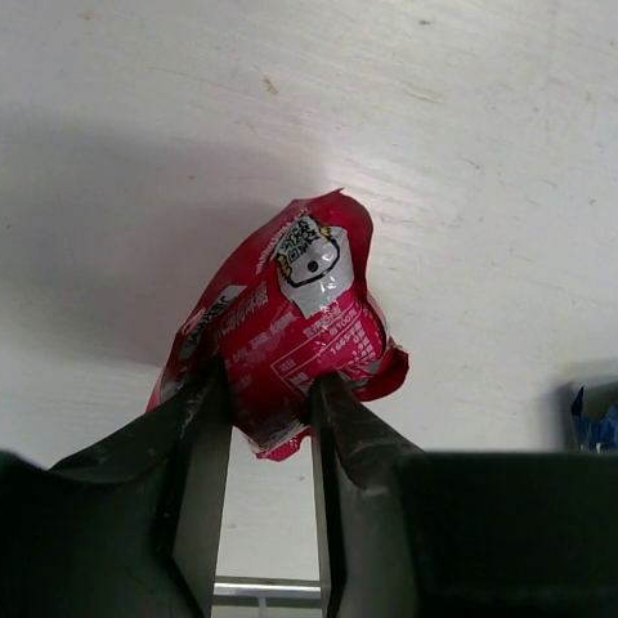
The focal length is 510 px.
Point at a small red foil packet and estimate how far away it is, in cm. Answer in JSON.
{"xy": [303, 303], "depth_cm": 11.6}
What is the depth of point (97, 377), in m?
0.16
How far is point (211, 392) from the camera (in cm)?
11.2
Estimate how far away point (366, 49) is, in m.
0.12
